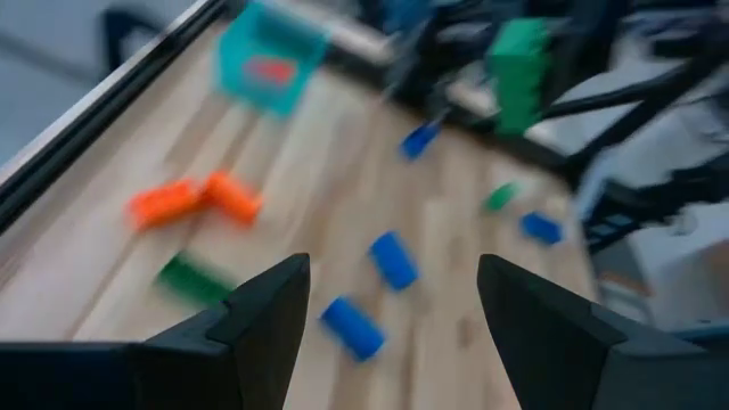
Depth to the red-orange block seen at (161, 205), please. about 36.9 cm
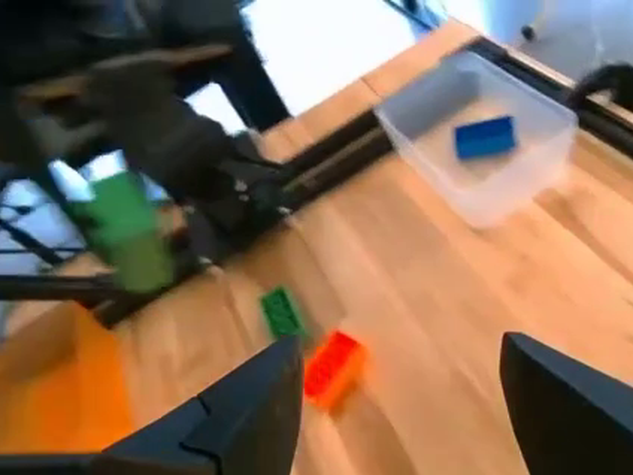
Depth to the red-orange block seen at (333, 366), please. about 41.3 cm
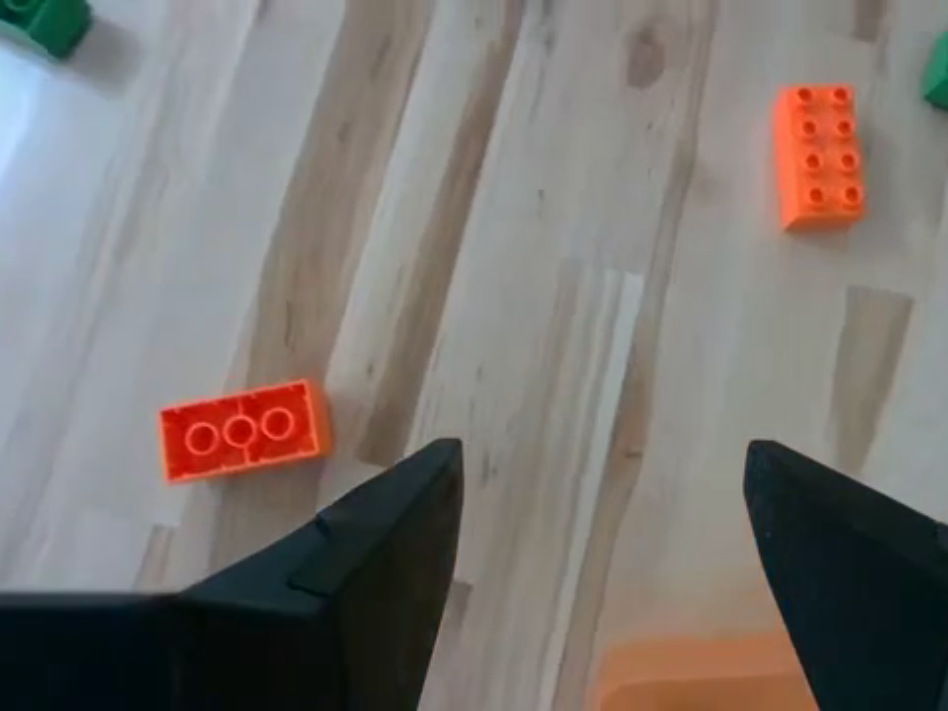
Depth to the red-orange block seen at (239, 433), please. about 26.7 cm
